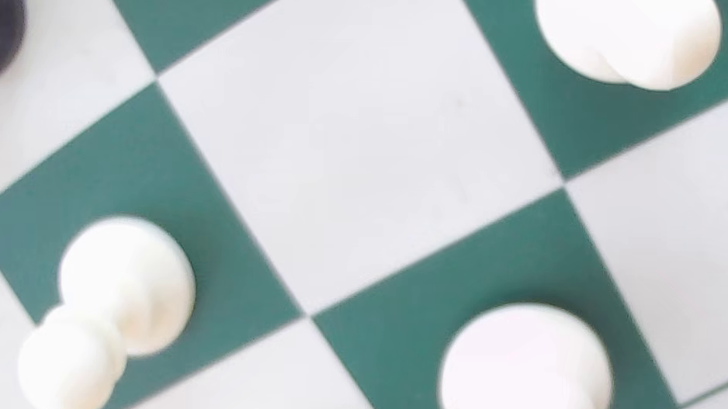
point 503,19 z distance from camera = 111mm
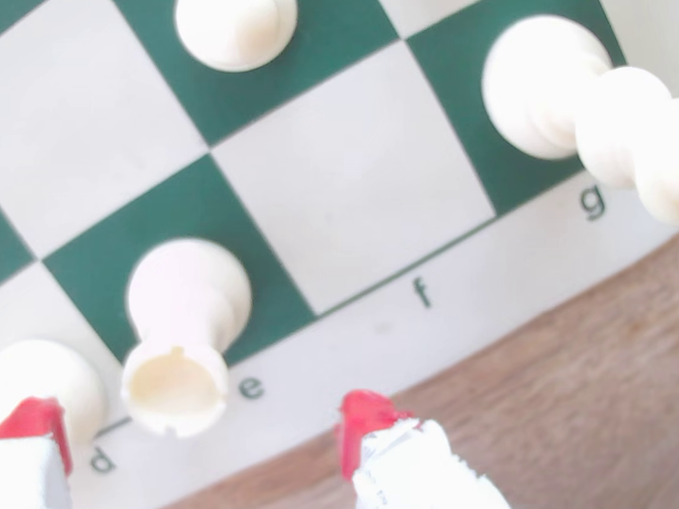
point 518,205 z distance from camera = 133mm
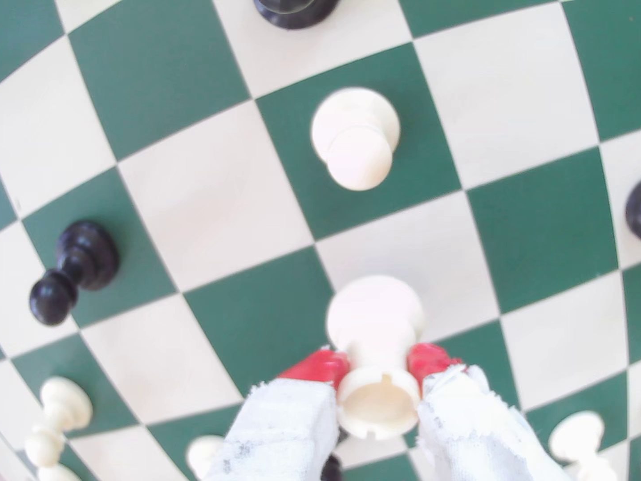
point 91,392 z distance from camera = 153mm
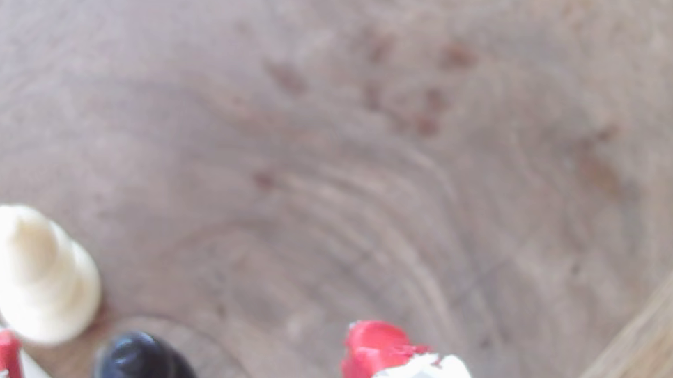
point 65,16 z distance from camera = 187mm
